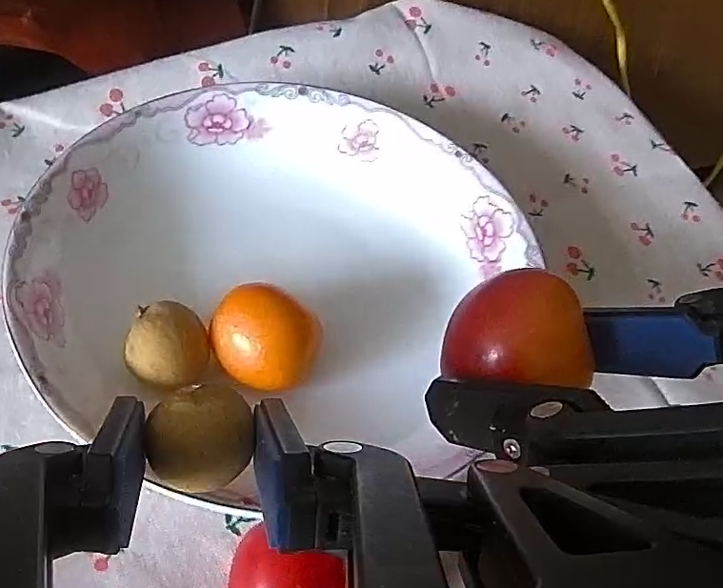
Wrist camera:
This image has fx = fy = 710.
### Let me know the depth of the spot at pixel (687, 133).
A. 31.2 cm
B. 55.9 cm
B.

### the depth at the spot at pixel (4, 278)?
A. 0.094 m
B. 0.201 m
B.

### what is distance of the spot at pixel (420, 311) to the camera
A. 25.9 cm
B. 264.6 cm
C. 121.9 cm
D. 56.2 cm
A.

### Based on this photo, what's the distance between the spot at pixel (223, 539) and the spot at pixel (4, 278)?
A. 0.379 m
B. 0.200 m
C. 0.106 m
C.

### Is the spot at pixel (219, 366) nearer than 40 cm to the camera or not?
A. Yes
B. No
A.

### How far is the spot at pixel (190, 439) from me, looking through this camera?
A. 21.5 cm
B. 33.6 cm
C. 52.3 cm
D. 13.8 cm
D.

